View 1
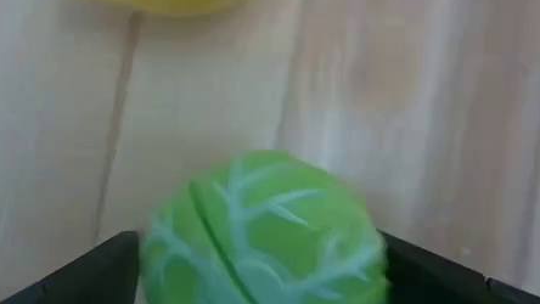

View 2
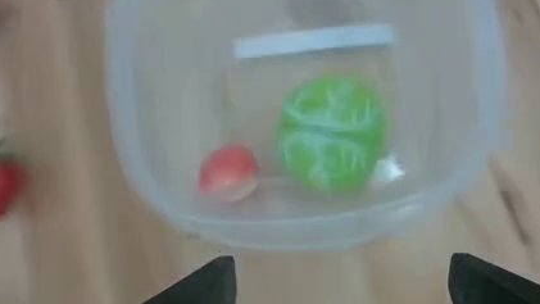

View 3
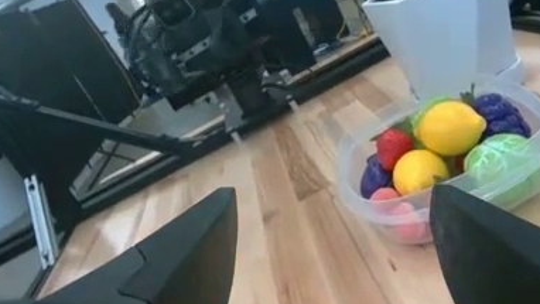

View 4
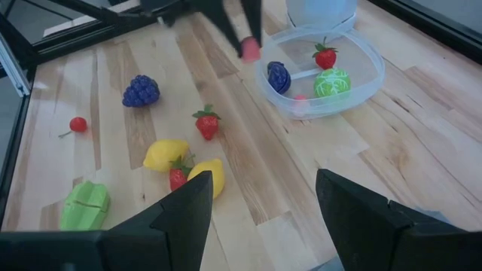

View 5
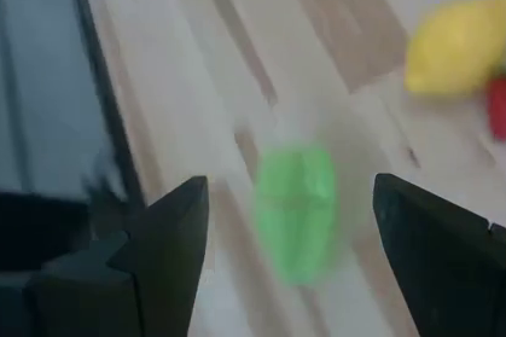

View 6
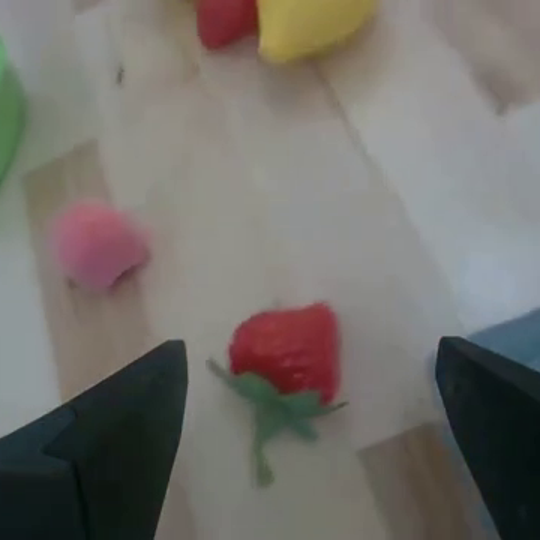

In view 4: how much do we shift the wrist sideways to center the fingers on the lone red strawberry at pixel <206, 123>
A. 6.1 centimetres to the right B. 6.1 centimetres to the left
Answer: B. 6.1 centimetres to the left
